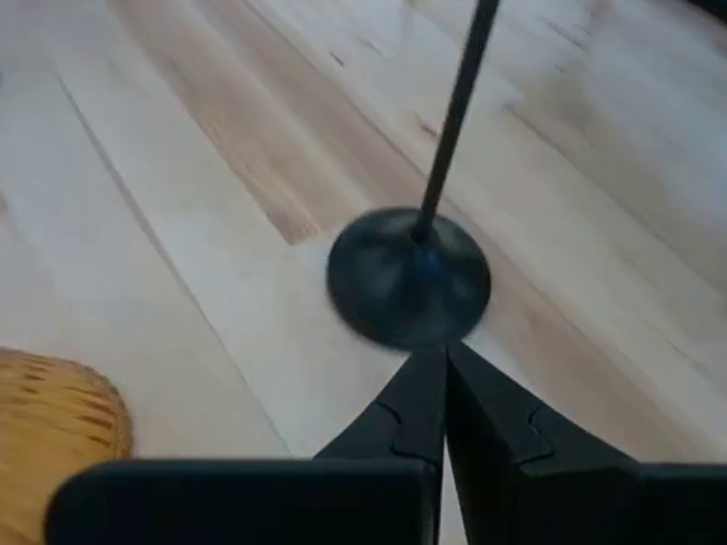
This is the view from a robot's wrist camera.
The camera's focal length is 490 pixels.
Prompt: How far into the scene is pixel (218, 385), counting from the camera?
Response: 7.0 inches

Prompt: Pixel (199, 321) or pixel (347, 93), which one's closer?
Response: pixel (199, 321)

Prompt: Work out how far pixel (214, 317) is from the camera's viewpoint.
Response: 7.6 inches

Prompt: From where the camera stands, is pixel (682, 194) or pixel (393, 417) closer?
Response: pixel (393, 417)

